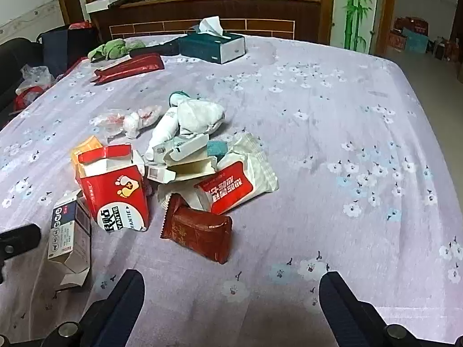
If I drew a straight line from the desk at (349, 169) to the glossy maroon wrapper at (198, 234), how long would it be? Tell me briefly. I'd say 213 millimeters.
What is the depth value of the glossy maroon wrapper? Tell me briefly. Maybe 240 millimeters.
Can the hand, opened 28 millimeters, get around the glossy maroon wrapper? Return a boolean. false
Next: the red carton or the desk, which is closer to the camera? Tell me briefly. The red carton, by the look of it.
